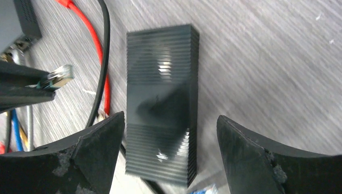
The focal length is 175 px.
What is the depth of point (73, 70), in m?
0.234
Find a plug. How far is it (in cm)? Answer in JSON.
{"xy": [58, 77], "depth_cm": 13.2}
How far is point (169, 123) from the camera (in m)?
0.153
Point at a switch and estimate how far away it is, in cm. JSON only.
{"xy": [161, 101], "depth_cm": 15.5}
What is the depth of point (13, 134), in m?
0.283
